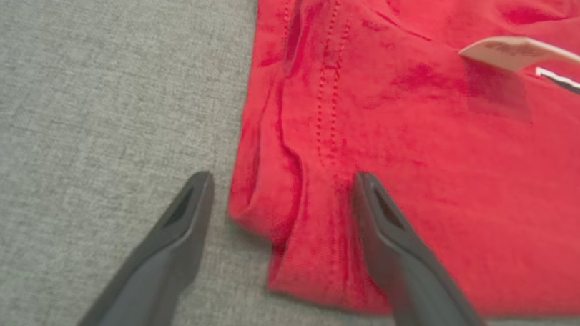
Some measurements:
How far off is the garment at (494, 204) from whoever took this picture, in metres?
approximately 0.116 metres
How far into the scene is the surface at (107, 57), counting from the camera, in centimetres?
approximately 11.7 centimetres
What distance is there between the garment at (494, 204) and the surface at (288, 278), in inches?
approximately 2.9 inches
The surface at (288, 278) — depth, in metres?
approximately 0.089 metres
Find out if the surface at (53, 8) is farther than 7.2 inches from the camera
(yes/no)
no
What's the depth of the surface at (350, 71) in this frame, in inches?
approximately 5.1 inches
